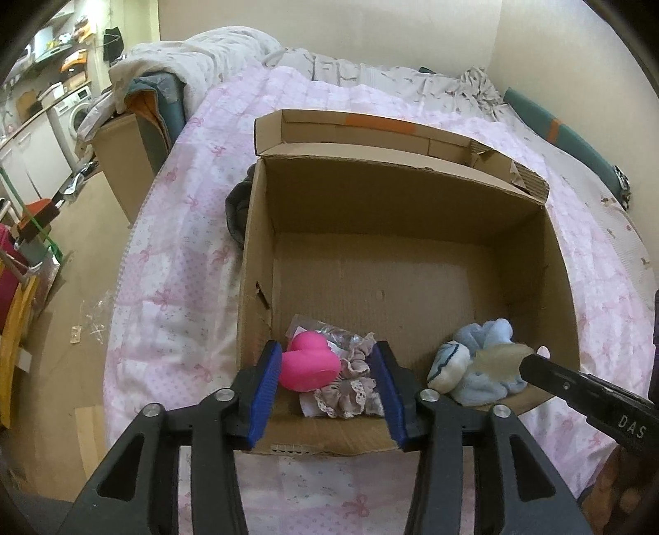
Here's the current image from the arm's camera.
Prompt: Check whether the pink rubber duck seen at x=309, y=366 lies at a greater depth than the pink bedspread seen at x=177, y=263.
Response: No.

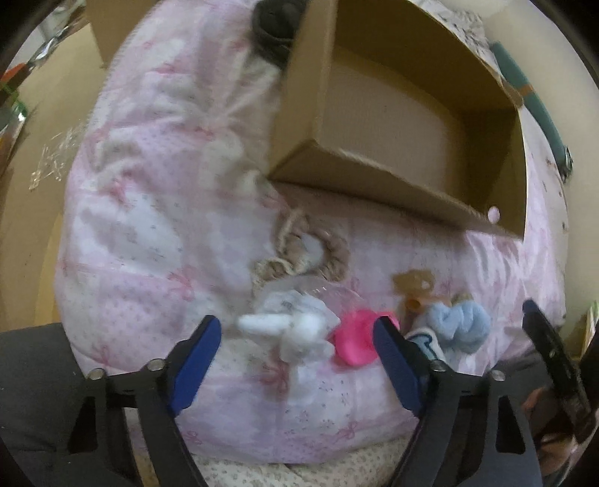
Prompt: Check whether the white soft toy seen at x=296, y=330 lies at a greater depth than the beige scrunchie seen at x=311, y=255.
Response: No.

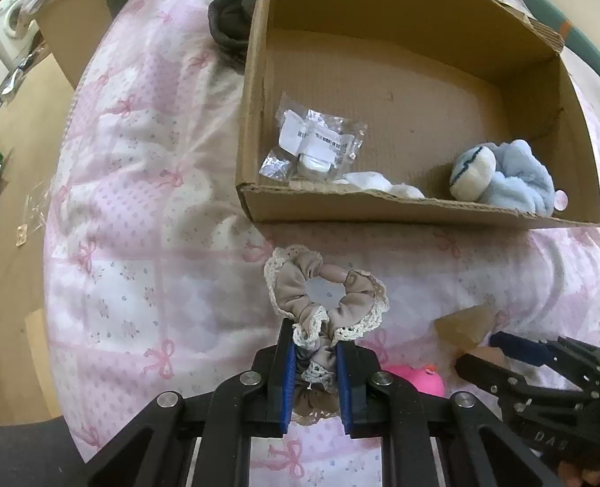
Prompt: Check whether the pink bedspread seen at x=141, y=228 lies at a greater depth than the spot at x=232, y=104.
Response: No.

